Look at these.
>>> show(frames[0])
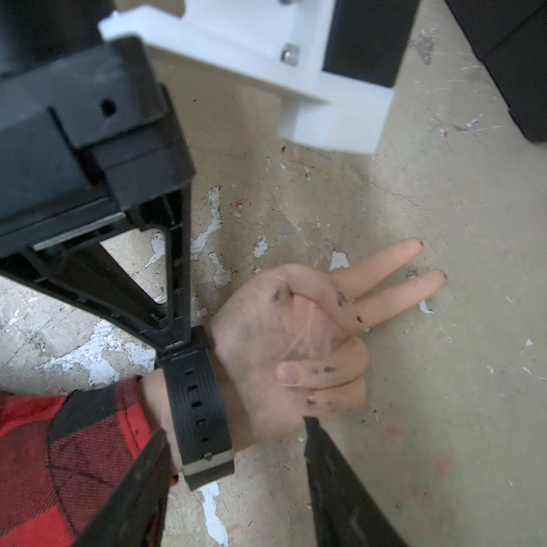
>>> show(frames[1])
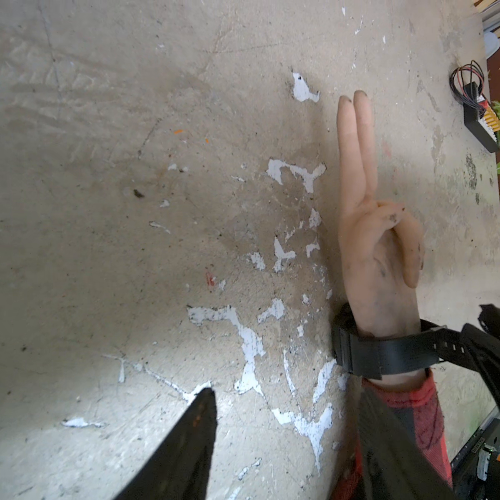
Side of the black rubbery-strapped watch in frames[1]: right.
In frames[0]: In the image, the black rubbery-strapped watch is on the left.
